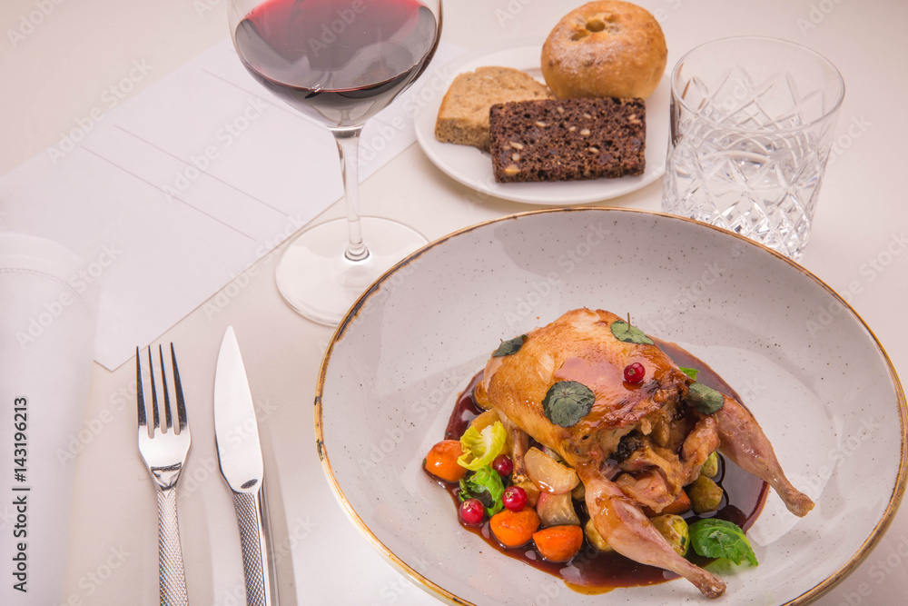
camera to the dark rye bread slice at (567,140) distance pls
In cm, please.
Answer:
The camera is 59.7 centimetres from the dark rye bread slice at (567,140).
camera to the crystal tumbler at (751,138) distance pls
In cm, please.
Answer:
The camera is 53.9 centimetres from the crystal tumbler at (751,138).
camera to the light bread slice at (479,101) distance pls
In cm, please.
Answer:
The camera is 61.9 centimetres from the light bread slice at (479,101).
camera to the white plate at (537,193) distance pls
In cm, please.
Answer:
The camera is 58.5 centimetres from the white plate at (537,193).
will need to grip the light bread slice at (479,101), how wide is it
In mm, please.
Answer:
About 63 millimetres across.
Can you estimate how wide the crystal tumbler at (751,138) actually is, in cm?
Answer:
Around 8.1 centimetres, I'd say.
